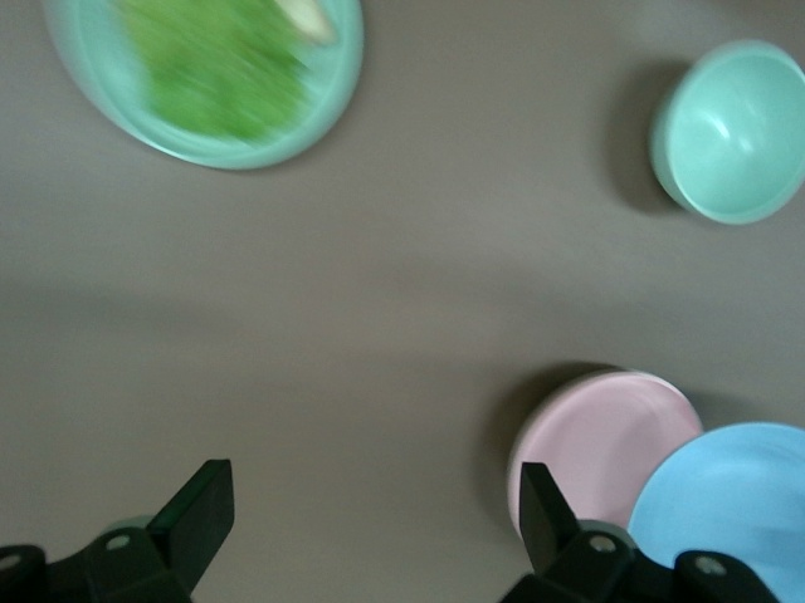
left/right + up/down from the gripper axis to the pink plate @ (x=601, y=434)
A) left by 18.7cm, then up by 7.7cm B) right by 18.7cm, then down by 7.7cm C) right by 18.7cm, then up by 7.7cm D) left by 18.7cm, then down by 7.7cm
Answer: B
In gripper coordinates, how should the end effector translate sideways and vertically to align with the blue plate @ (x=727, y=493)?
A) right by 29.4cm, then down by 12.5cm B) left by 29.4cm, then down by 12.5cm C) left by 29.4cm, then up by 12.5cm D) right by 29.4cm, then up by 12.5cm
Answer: A
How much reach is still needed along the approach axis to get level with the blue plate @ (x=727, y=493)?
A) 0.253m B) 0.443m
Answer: A
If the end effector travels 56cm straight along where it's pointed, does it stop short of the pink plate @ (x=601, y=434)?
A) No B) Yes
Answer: A
